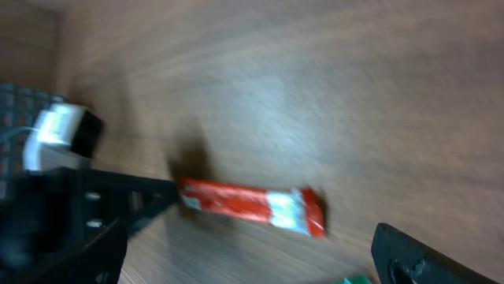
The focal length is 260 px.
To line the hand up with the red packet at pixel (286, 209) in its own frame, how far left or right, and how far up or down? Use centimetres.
The alignment correction needed for the red packet at pixel (286, 209) in the gripper's own frame is 2.4 cm right and 3.8 cm down.
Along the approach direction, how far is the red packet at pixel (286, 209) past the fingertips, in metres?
The forward offset of the red packet at pixel (286, 209) from the gripper's fingertips along the gripper's pointing direction is 0.061 m.
